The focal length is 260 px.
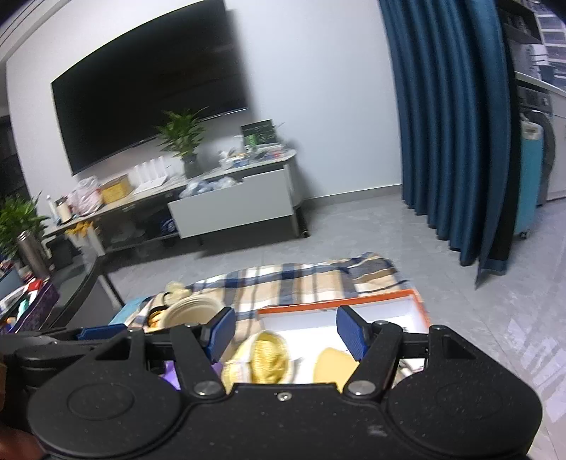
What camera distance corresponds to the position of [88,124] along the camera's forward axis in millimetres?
1267

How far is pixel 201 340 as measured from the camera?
0.091 metres

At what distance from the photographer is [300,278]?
0.493 metres

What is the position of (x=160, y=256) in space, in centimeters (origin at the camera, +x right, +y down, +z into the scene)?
(-80.7, 4.9, 157.3)

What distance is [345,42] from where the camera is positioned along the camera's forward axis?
3.873ft

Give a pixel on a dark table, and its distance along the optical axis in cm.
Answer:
(70, 294), 51.3 cm

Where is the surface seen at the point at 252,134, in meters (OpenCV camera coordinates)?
(-0.193, -0.655, 1.410)

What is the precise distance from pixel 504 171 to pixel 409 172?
0.821 meters

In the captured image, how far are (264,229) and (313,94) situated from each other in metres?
0.883

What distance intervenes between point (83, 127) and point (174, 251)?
1.139 m

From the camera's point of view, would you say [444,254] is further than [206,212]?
No

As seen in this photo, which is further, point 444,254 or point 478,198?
point 444,254

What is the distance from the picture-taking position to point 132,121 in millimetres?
1312

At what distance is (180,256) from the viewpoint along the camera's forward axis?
4.996 ft

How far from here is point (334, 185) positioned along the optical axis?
1.689 metres

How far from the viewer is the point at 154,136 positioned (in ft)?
4.517

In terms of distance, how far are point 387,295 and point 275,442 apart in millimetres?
336

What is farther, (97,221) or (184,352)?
(97,221)
